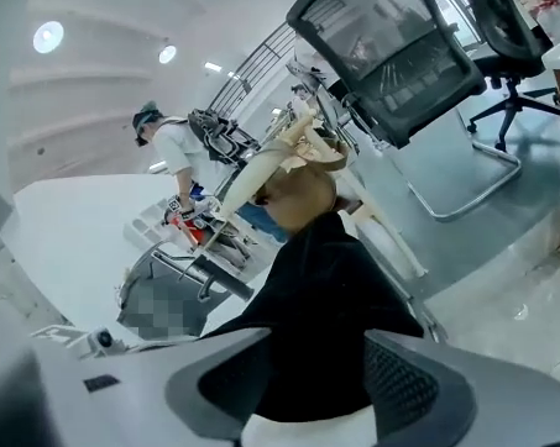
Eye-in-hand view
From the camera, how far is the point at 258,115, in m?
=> approximately 5.235 meters
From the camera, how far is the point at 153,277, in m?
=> approximately 1.416 meters
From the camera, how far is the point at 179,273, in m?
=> approximately 1.589 meters
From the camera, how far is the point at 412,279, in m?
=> approximately 0.592 meters
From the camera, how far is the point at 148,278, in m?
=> approximately 1.390 meters
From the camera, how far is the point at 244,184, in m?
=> approximately 0.468 meters
